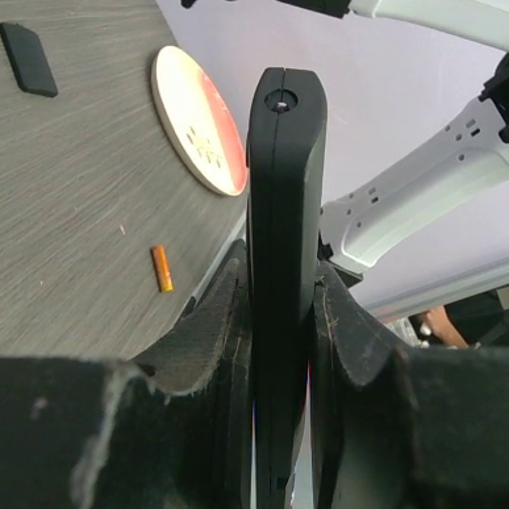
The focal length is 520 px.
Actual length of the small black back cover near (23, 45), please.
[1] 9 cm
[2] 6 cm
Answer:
2
